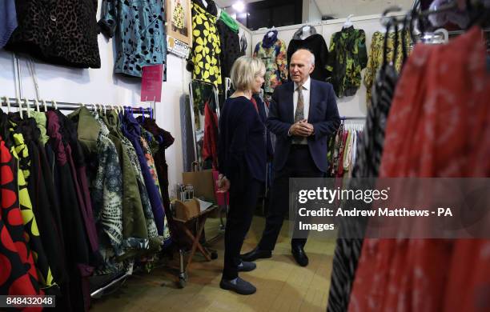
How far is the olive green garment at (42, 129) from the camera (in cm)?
121.6
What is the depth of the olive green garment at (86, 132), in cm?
138.5
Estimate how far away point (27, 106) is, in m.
1.22
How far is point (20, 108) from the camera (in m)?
1.21
